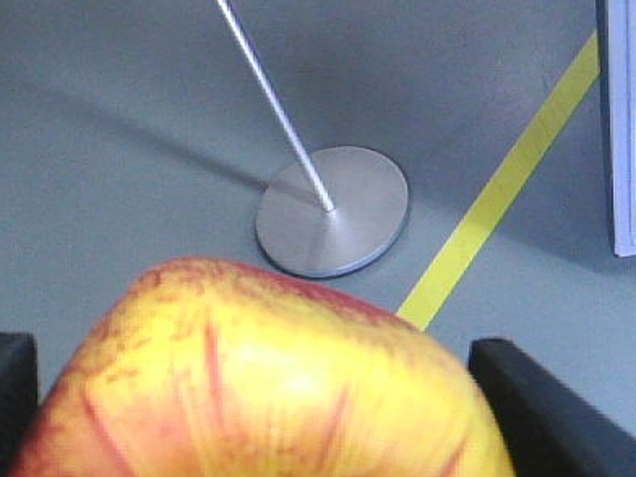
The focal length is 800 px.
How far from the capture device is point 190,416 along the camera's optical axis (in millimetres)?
88

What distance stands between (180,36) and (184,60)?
101 millimetres

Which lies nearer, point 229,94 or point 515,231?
point 515,231

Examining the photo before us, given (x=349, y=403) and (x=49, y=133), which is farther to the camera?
(x=49, y=133)

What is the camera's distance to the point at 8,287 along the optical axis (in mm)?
1607

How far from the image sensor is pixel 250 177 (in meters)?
1.586

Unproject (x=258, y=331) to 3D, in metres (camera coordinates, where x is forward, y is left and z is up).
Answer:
(0.094, 0.007, -0.011)

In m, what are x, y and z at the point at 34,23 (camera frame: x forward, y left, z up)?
(2.212, 0.805, 0.613)

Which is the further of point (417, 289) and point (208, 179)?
point (208, 179)

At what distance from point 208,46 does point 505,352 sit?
1867 millimetres

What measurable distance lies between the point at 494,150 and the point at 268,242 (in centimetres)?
43.2

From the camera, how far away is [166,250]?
1.540 m

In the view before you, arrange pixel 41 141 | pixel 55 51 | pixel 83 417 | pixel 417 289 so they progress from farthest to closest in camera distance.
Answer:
pixel 55 51, pixel 41 141, pixel 417 289, pixel 83 417

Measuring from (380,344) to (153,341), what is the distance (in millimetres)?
27

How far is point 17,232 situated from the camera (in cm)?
170.1

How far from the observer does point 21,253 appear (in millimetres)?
1657

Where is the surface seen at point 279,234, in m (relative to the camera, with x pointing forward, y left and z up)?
(1.434, 0.068, 0.007)

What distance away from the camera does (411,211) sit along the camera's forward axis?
4.661 feet

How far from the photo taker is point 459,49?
1.627 m

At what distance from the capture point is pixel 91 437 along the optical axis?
0.291 ft

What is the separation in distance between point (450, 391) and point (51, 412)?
0.154 ft

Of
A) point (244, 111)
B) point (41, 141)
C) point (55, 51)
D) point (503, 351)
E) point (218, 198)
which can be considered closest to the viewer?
point (503, 351)

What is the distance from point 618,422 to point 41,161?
1.326 metres
